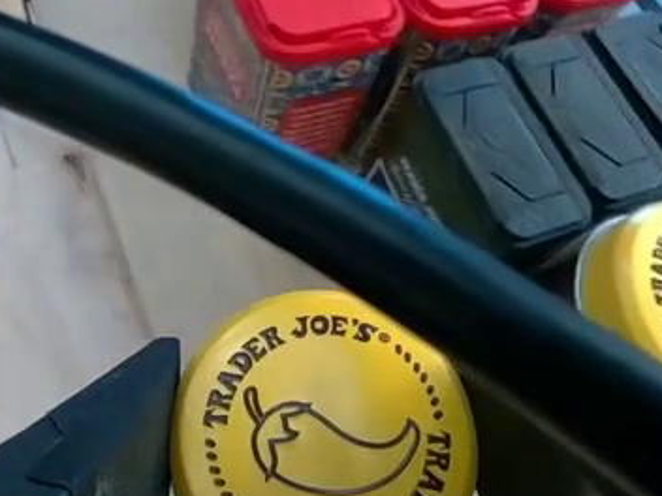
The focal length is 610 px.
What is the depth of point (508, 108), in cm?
16.9
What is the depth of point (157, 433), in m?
0.086
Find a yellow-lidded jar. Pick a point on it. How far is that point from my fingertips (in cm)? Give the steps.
Where the fingertips would meet: at (319, 365), depth ≈ 10.9 cm
Yellow-lidded jar: at (322, 438), depth ≈ 8.8 cm
Ahead = object depth - fingertip depth = 8.8 - 10.9 = -2.1 cm
Right of the fingertips ≈ -0.2 cm
Down from the fingertips ≈ 0.7 cm
Distance = √(ahead² + right² + down²) = √((-2.1)² + (-0.2)² + 0.7²) = 2.2 cm
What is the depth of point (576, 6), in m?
0.196
